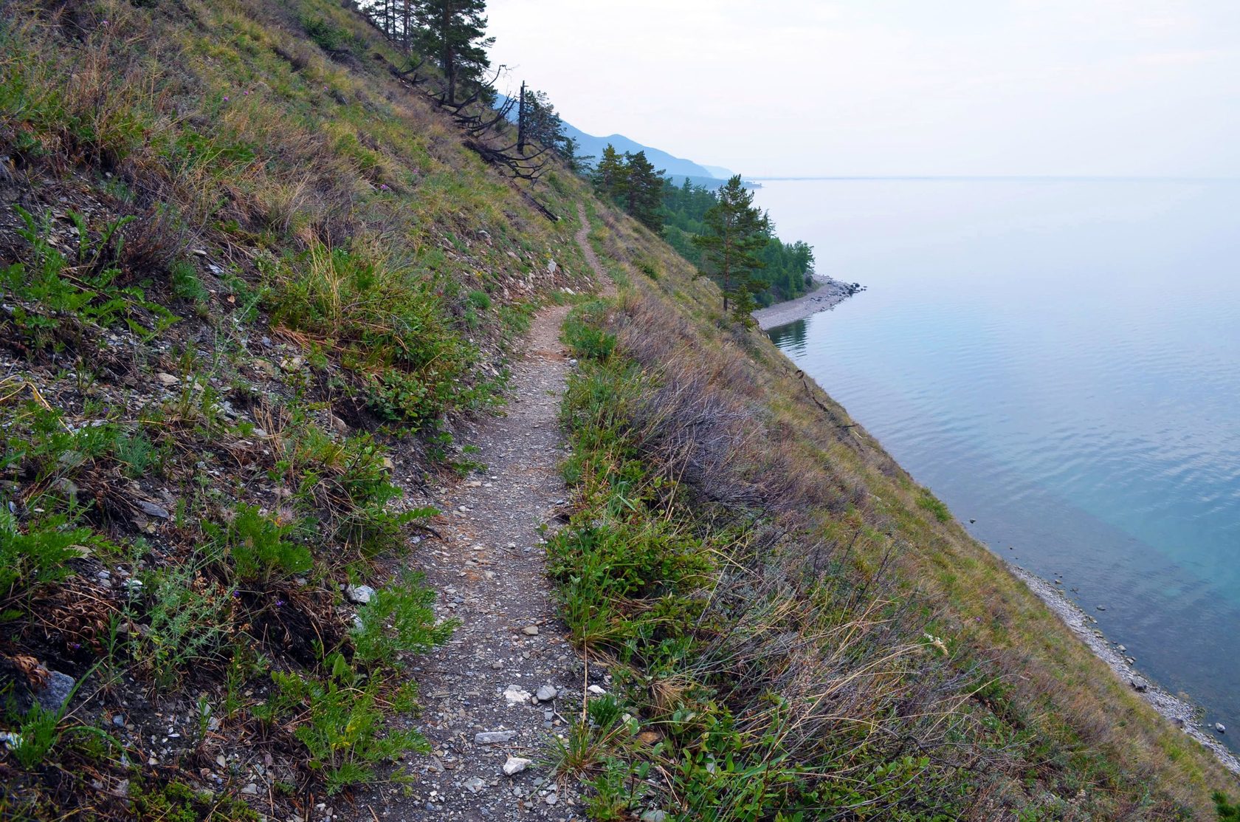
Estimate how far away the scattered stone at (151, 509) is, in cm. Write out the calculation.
Edges: (136, 505), (170, 514)
Real span ≈ 16.7 cm
Span in the image = √((170 − 136)² + (514 − 505)²) = 35 px
Focal length ≈ 630 px
Distance = focal length × real span ÷ span in the image = 630 × 16.7 ÷ 35 = 300.6 cm
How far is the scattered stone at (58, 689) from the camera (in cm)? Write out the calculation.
Edges: (66, 674), (43, 709)
Real span ≈ 14.2 cm
Span in the image = √((66 − 43)² + (709 − 674)²) = 42 px
Distance = focal length × real span ÷ span in the image = 630 × 14.2 ÷ 42 = 213.0 cm
